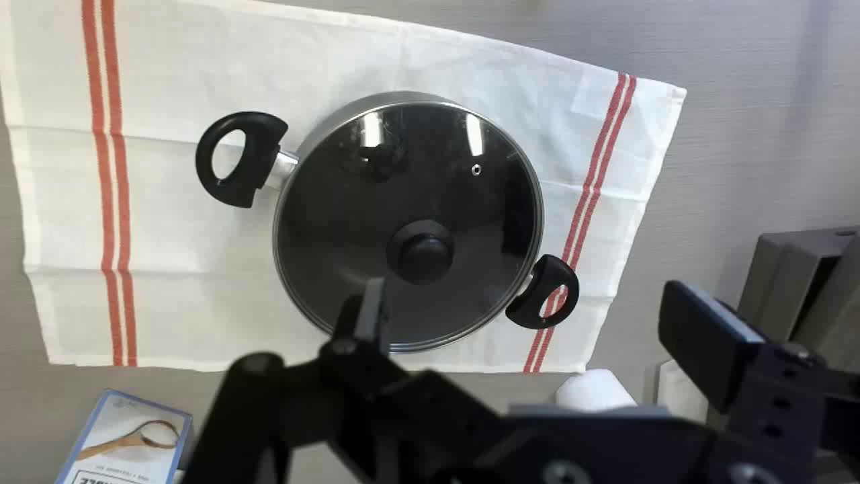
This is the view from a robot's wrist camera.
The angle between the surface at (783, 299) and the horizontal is 89 degrees.
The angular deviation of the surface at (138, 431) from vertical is 14 degrees.
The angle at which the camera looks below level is 64 degrees.
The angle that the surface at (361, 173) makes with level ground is 3 degrees.
